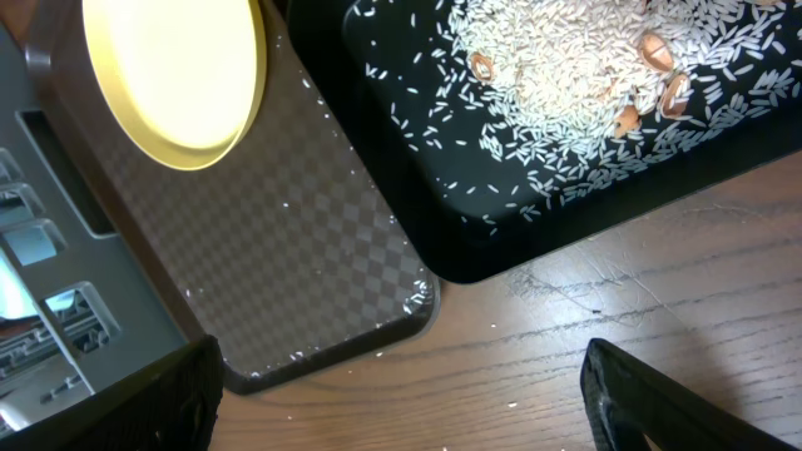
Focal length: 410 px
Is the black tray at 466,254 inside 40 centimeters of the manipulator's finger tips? Yep
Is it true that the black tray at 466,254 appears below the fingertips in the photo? Nope
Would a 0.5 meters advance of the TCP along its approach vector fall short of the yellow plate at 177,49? Nope
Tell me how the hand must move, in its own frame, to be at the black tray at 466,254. 0.041 meters right; 0.049 meters down; 0.146 meters forward
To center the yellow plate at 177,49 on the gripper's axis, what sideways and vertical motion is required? 0.172 meters left; 0.064 meters up
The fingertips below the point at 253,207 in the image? Yep
